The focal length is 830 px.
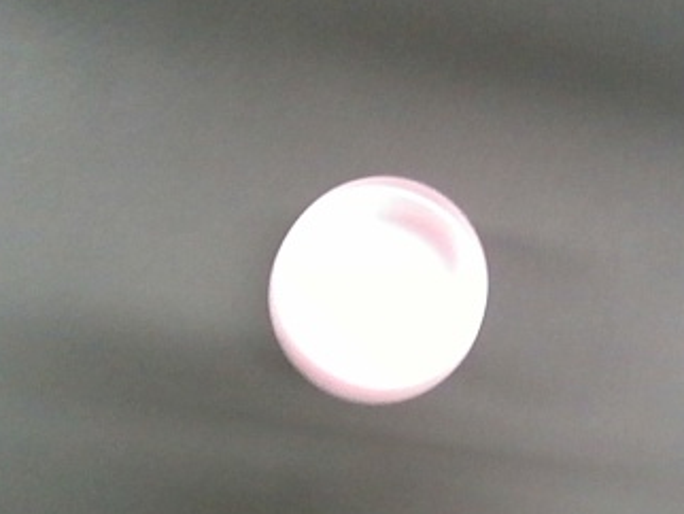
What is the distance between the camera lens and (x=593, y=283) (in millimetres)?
364

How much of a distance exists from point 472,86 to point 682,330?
0.146 m

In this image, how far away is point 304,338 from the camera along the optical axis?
1.014 ft

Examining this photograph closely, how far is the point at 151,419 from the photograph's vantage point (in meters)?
0.396

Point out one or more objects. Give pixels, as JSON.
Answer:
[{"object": "cup", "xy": [379, 287]}]

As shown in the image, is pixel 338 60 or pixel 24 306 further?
pixel 24 306

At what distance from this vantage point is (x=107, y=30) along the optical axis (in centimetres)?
39.2

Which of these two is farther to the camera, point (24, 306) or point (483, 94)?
point (24, 306)

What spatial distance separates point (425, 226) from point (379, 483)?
5.60 inches

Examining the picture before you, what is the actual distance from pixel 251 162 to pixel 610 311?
0.176 m

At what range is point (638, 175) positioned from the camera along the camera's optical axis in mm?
359

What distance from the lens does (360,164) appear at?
1.238 feet

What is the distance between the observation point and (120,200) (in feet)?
1.291

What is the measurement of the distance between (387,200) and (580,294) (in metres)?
0.117

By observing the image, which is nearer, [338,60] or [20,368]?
[338,60]

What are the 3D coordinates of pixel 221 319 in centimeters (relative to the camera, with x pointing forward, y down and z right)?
(38.9, 2.9, -5.4)

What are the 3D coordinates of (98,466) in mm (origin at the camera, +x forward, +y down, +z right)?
(401, 100, -114)

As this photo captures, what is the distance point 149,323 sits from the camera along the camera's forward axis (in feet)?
1.293
